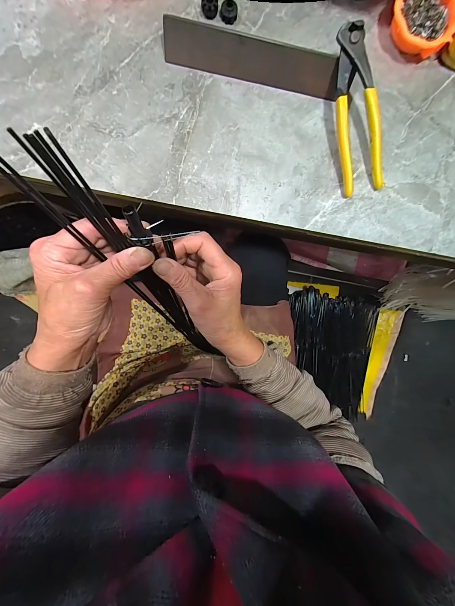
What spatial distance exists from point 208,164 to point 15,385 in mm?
308

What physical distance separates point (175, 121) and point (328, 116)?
0.617 feet

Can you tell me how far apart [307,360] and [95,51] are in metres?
1.053

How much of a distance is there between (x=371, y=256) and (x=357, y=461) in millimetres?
1112

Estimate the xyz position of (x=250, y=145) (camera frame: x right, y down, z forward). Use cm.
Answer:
(2.8, -19.1, 30.8)

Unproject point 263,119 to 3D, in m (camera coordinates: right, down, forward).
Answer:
(0.043, -0.223, 0.307)

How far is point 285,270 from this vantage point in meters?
0.506

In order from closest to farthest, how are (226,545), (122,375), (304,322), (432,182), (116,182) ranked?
1. (226,545)
2. (116,182)
3. (432,182)
4. (122,375)
5. (304,322)

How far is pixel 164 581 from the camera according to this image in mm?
140

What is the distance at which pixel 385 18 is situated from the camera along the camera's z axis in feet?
1.018

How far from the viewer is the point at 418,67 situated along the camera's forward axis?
321mm

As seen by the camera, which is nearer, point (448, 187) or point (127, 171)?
point (127, 171)

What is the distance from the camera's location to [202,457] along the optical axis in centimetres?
20.7

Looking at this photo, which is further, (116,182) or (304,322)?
(304,322)

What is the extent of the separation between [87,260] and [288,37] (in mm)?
354

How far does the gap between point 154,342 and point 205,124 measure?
0.348 m

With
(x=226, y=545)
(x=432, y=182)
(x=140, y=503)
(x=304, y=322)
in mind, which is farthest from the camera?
(x=304, y=322)

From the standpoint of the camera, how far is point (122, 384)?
0.425 m

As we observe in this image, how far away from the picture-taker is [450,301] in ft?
2.521

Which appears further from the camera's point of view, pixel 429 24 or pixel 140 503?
pixel 429 24

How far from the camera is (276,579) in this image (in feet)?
0.454

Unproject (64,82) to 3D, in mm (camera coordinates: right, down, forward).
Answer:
(-186, -253, 290)

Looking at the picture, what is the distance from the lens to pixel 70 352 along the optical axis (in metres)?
0.230
